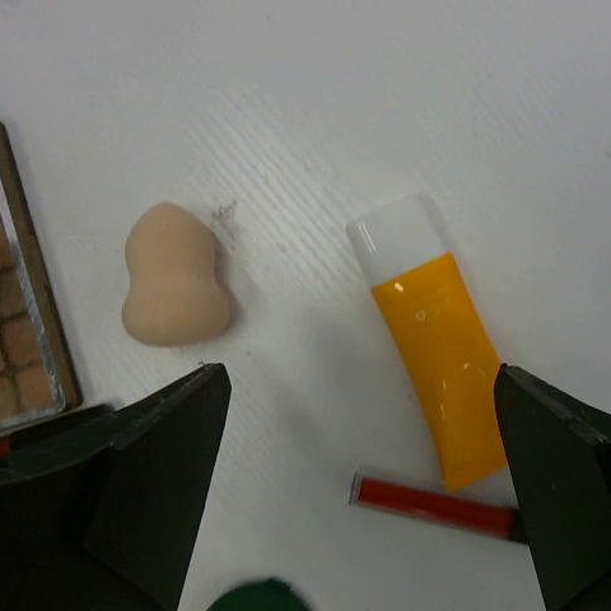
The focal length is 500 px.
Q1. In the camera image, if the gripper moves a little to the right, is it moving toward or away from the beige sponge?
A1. away from

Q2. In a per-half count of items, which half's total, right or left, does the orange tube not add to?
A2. left

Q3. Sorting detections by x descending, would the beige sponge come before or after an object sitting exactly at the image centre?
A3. after

